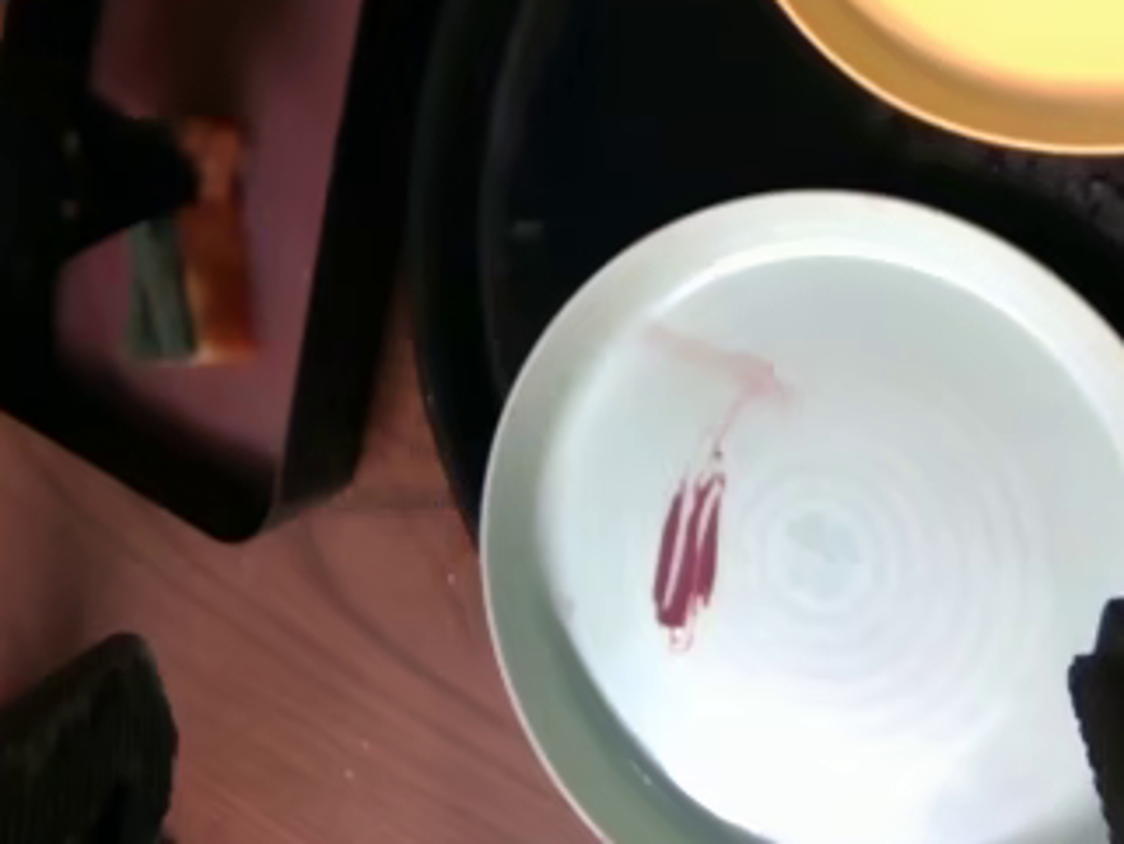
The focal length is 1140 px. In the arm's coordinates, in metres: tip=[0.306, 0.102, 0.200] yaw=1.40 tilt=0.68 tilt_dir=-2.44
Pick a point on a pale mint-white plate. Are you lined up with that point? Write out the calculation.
Pale mint-white plate: at (842, 471)
Going straight down, the gripper lands at: (1052, 438)
Gap right in the picture ≈ -0.052 m
Gap up in the picture ≈ -0.013 m
Picture right, in the arm's axes = (cos(yaw), sin(yaw)) = (cos(1.40), sin(1.40)) = (0.170, 0.985)
Picture up, in the arm's axes = (-sin(yaw), cos(yaw)) = (-0.985, 0.170)
Move = gap right × picture right + gap up × picture up = -0.052 × (0.170, 0.985) + (-0.013) × (-0.985, 0.170) = (0.004, -0.053) m
New position = tip + move = (0.306, 0.102) + (0.004, -0.053) = (0.310, 0.049) m
Length of the move = √(0.004² + (-0.053)²) = 0.053 m
Lined up (within 0.02 m)? 0.053 ≥ 0.02, so no
